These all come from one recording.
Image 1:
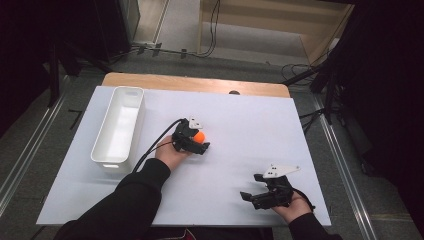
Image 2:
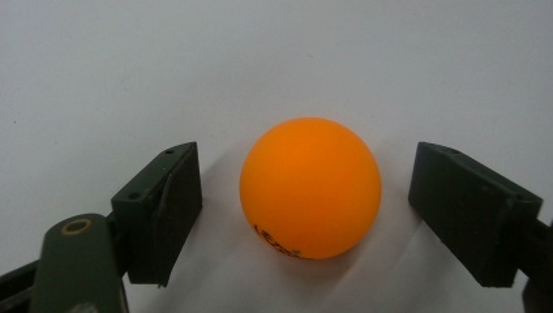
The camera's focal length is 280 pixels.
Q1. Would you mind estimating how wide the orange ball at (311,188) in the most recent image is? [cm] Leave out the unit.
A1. 3.8

